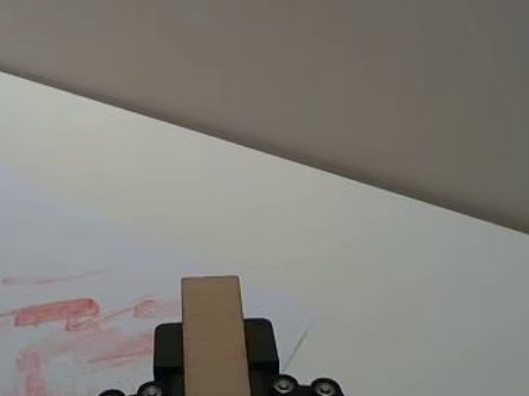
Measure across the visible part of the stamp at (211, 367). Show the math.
True span: about 1.7 cm
Opposite edges: (184, 368), (250, 366)
Apparent span = sqrt((250 - 184)^2 + (368 - 366)^2) = 66 px
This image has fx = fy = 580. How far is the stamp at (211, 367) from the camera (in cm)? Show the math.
Depth = focal length * true span / apparent span = 580 * 1.7 / 66 = 14.9 cm
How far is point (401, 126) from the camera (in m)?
0.38
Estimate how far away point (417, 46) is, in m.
0.35
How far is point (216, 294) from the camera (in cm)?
16.3
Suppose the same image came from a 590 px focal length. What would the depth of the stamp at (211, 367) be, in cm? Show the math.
Depth = focal length * true span / apparent span = 590 * 1.7 / 66 = 15.2 cm
